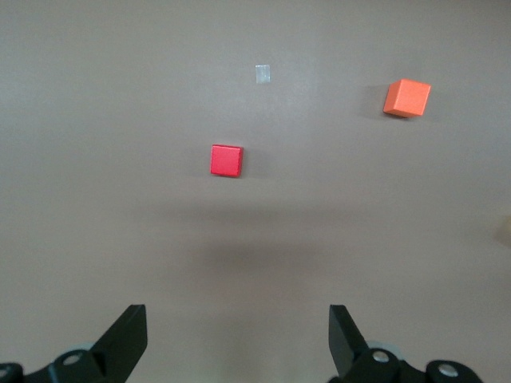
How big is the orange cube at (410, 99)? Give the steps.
True span ≈ 6.3 cm
Opposite edges: (387, 93), (426, 103)
Span in pixels = √((426 − 387)² + (103 − 93)²) = 40 px
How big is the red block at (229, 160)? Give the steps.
True span ≈ 5.1 cm
Opposite edges: (211, 159), (241, 162)
Span in pixels = √((241 − 211)² + (162 − 159)²) = 30 px
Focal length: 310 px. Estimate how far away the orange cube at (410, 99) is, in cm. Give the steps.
Depth = focal length × true span / span in pixels = 310 × 6.3 / 40 = 48.8 cm
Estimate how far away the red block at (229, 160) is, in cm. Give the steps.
Depth = focal length × true span / span in pixels = 310 × 5.1 / 30 = 52.7 cm
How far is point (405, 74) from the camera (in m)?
0.529
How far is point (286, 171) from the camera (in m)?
0.566
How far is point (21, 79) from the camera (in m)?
0.547
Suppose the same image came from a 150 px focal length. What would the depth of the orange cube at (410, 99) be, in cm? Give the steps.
Depth = focal length × true span / span in pixels = 150 × 6.3 / 40 = 23.6 cm
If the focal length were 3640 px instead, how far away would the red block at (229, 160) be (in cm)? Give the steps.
Depth = focal length × true span / span in pixels = 3640 × 5.1 / 30 = 618.8 cm
